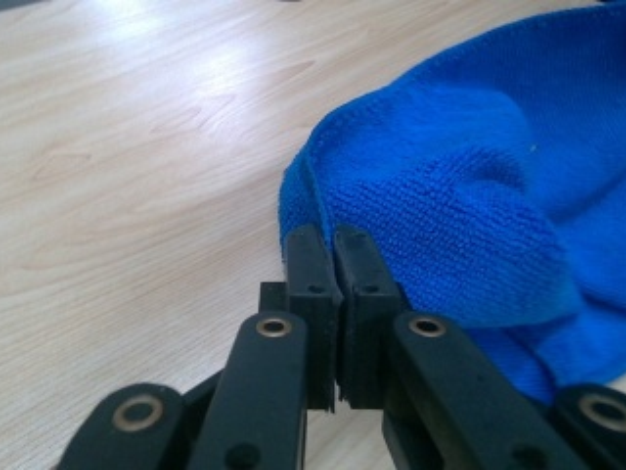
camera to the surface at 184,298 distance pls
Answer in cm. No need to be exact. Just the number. 18
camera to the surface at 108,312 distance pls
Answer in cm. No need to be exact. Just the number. 18
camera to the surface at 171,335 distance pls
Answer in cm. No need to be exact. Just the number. 17
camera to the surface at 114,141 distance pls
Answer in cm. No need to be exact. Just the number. 24
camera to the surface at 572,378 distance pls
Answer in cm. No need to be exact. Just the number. 18
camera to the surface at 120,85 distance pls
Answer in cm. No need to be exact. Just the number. 27
